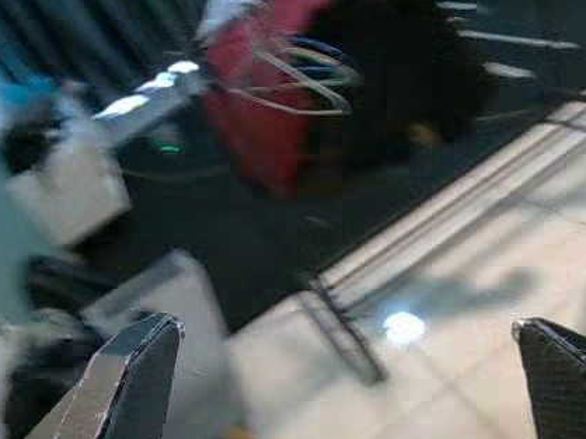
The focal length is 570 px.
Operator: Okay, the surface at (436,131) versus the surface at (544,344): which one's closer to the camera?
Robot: The surface at (544,344)
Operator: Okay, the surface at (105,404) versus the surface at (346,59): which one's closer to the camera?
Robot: The surface at (105,404)
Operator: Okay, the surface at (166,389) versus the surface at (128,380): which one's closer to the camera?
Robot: The surface at (128,380)
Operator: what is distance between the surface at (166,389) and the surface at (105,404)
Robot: 2.8cm
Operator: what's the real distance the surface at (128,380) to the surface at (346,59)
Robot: 103.8cm
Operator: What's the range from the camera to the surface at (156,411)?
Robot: 9.4cm
